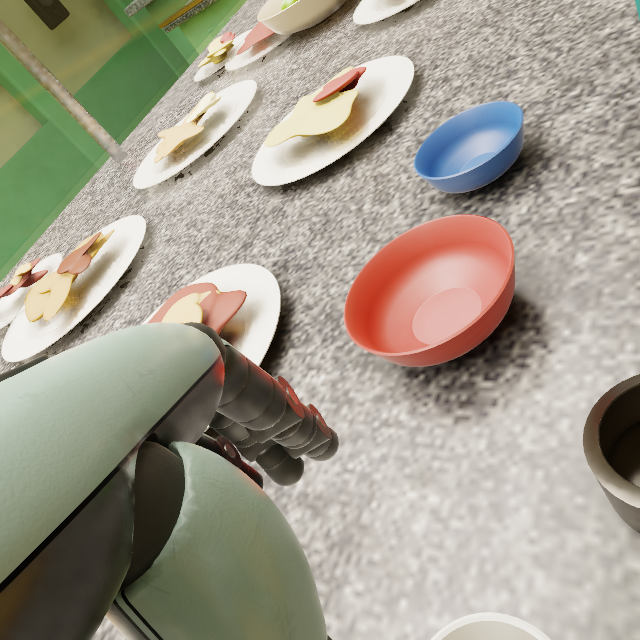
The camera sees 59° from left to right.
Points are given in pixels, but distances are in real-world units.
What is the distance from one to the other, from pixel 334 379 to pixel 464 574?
26.2cm

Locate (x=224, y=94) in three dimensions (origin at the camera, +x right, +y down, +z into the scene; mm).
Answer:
(-279, -658, 1659)

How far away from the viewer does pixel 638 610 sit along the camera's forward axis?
1.127 ft

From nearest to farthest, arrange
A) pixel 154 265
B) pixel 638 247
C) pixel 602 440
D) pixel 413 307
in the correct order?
pixel 602 440 < pixel 638 247 < pixel 413 307 < pixel 154 265

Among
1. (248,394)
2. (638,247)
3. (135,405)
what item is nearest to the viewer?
(135,405)

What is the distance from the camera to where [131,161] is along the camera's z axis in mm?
1882

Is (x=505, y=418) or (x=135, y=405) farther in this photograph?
(x=505, y=418)

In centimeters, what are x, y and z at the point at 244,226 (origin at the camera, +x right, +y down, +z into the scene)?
(-13.7, -17.0, 103.2)

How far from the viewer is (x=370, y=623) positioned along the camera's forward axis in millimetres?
432

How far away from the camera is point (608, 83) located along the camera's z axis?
693 millimetres

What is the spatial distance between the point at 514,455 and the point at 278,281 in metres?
0.471

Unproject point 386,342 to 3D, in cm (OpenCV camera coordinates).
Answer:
(6.9, 2.3, 59.1)

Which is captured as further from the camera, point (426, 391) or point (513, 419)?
point (426, 391)

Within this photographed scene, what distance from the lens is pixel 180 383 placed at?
0.347 ft

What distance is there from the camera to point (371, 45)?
4.173 ft

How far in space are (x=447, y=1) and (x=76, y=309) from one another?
1.016m

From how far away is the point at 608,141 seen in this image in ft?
2.055

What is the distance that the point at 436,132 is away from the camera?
74.9cm

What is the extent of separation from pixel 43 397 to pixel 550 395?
45.4 cm

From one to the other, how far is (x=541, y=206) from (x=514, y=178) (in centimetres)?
7.4

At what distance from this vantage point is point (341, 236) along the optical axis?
818 mm

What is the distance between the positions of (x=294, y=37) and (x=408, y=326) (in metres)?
1.409

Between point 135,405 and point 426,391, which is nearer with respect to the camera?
point 135,405
